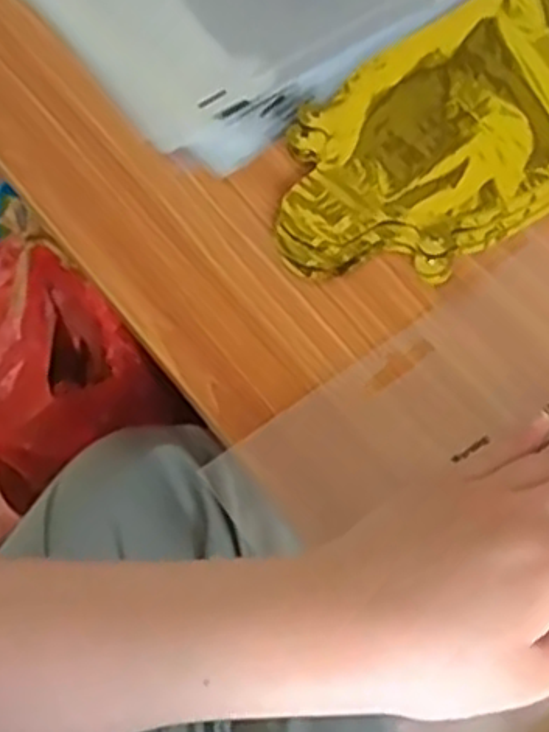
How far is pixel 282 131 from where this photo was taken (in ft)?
1.510

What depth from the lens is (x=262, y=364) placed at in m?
0.413

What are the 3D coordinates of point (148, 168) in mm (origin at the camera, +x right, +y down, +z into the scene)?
(-59, -95, 458)

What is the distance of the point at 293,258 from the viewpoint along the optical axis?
430 millimetres

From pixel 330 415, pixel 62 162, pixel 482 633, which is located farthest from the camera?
pixel 62 162

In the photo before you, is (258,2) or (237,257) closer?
(237,257)

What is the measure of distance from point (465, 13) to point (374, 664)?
0.334 m

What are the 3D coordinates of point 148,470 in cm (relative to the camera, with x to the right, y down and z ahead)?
(-7.0, 5.9, 53.3)

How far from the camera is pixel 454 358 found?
406 mm

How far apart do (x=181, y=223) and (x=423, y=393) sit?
0.143 metres

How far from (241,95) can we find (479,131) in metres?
0.119

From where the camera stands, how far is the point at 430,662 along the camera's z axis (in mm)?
318

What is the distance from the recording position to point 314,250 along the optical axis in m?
0.430

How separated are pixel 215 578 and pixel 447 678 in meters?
0.092

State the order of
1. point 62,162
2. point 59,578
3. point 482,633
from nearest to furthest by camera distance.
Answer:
1. point 482,633
2. point 59,578
3. point 62,162

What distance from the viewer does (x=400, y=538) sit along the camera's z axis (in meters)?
0.343

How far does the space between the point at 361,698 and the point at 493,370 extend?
0.512 ft

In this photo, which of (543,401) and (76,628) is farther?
(543,401)

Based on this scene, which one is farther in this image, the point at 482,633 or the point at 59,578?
the point at 59,578

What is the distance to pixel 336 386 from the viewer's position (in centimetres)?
40.5

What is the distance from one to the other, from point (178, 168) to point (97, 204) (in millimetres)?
45

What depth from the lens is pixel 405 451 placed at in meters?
0.388

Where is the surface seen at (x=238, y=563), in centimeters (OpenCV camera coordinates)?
(-1.3, 7.4, 34.6)
